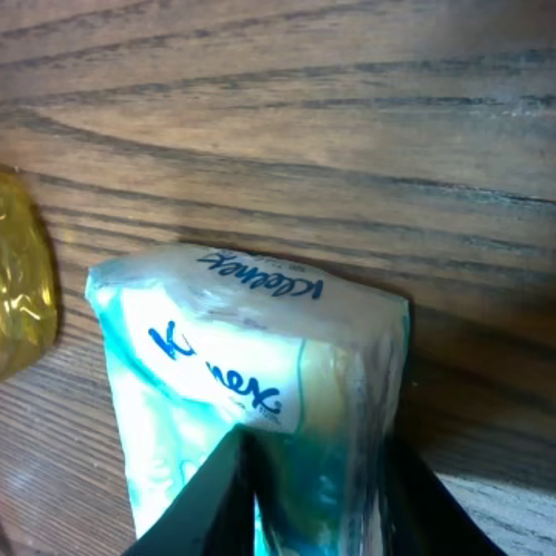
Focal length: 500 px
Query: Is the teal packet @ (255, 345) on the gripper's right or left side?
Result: I'd say left.
